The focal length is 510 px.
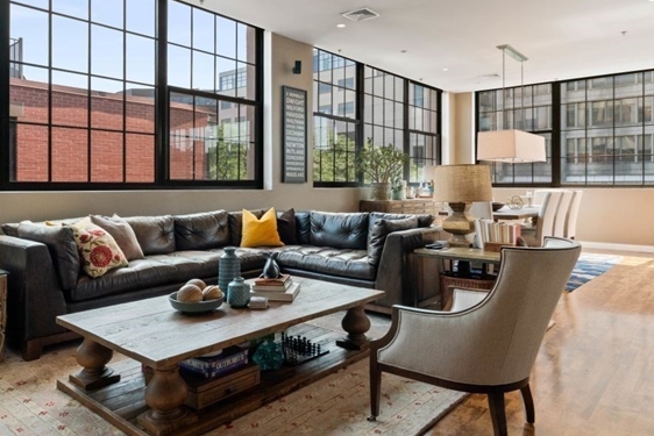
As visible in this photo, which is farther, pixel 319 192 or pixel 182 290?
pixel 319 192

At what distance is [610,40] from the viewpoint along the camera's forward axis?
20.9 ft

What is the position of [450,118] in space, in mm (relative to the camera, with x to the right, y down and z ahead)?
(2301, -1928, 9919)

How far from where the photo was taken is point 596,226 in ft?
28.6

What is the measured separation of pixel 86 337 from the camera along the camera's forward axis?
2.39 meters

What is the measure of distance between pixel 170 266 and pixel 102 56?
202 centimetres

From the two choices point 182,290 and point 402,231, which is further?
point 402,231

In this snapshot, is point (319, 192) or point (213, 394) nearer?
point (213, 394)

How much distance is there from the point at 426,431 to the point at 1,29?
3.94 meters

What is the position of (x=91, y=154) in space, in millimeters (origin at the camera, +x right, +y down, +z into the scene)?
(-2048, -557, 4244)

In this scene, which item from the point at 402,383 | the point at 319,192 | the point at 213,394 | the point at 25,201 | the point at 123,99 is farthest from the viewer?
the point at 319,192

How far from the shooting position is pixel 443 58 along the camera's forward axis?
7188 millimetres

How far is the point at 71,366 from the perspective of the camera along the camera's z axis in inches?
116

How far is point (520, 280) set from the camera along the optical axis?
6.71 ft

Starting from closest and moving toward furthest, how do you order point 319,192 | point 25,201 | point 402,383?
point 402,383 → point 25,201 → point 319,192

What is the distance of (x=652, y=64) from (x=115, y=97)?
7523 mm

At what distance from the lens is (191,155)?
514cm

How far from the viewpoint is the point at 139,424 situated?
2196mm

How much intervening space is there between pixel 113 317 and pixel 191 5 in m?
3.56

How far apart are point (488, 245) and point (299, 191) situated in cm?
312

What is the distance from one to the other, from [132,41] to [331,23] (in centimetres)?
215

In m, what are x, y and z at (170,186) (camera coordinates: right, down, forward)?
(-1.56, -0.32, 4.92)

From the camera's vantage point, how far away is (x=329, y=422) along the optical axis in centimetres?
239
